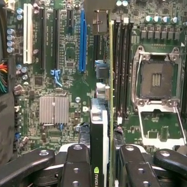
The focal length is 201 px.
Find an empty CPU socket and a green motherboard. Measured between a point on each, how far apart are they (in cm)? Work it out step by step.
Empty CPU socket: pixel (157, 80), depth ≈ 31.3 cm
Green motherboard: pixel (59, 48), depth ≈ 30.5 cm
Offset across the image ≈ 15.9 cm
Depth offset = 31.3 - 30.5 = 0.8 cm
Total distance = sqrt(offset across the image^2 + depth offset^2) = sqrt(15.9^2 + 0.8^2) = 15.9 cm
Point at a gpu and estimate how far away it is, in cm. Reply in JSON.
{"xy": [99, 122], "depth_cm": 12.6}
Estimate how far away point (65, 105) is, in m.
0.310
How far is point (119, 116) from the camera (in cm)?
30.7
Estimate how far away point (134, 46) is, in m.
0.307
